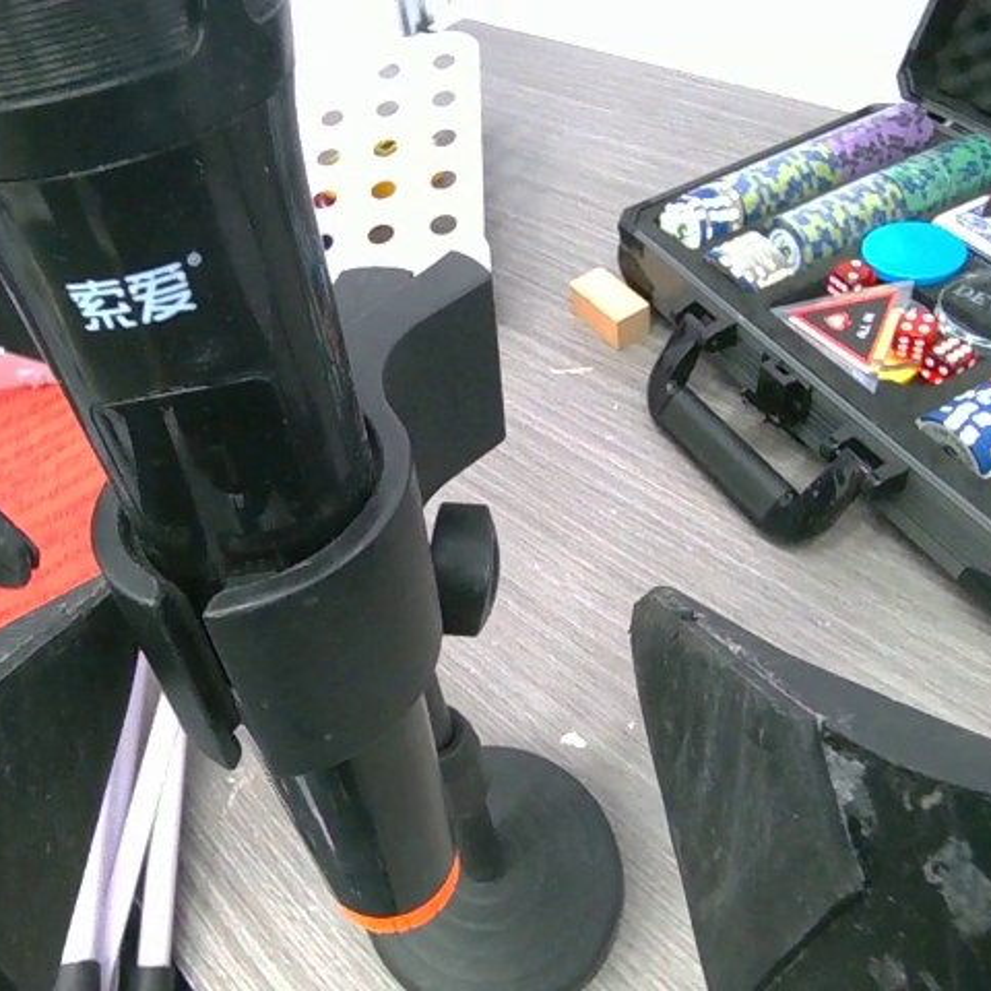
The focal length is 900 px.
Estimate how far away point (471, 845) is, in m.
0.34
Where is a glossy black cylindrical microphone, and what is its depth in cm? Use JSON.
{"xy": [93, 114], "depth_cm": 8.0}
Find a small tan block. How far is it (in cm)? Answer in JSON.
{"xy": [610, 308], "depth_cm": 54.6}
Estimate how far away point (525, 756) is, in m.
0.39
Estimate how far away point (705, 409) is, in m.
0.48
